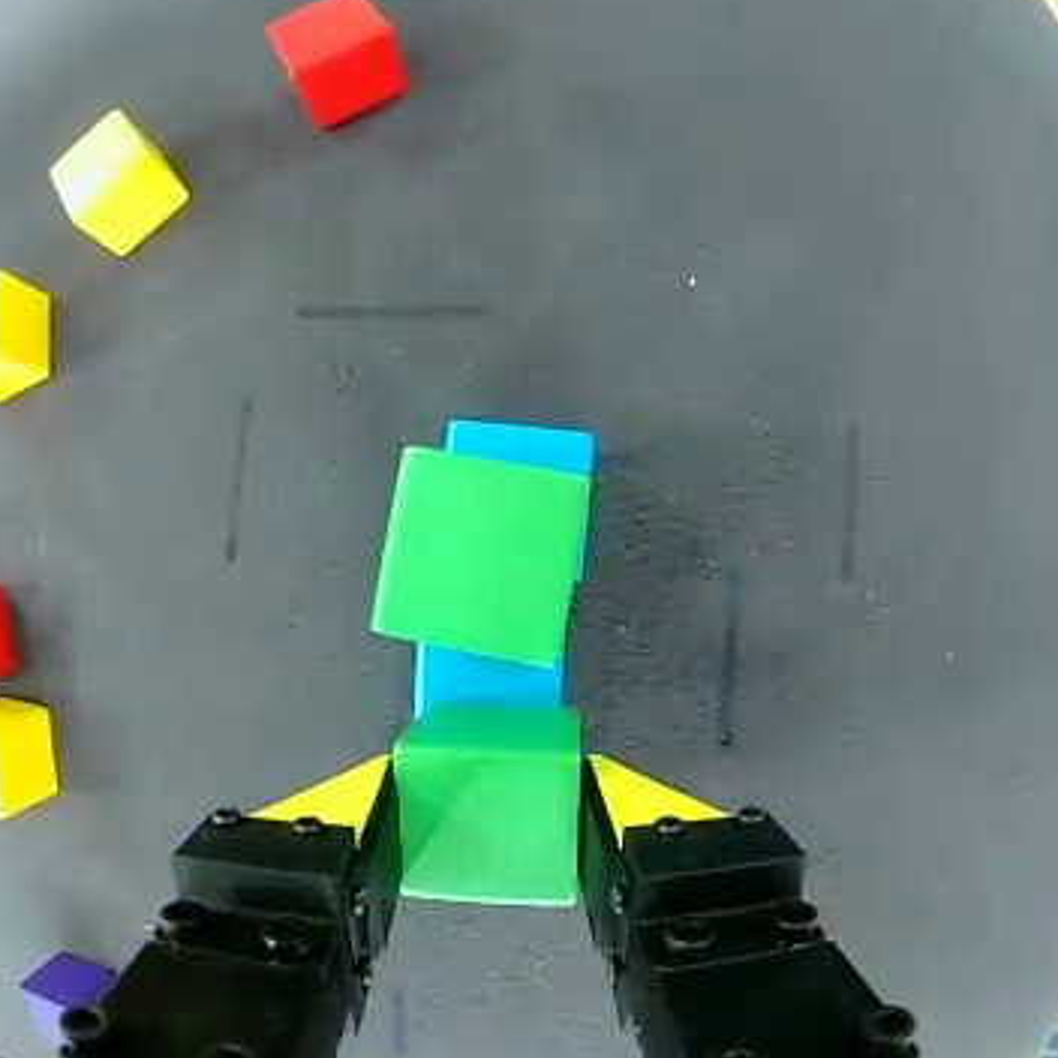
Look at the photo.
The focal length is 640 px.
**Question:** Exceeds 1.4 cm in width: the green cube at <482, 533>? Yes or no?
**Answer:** yes

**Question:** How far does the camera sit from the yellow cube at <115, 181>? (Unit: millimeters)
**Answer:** approximately 135 mm

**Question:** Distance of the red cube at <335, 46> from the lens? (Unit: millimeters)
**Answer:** approximately 132 mm

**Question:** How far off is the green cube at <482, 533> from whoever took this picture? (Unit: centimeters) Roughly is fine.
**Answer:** approximately 10 cm

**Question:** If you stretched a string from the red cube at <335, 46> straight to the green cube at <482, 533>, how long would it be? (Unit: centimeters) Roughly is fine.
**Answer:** approximately 15 cm

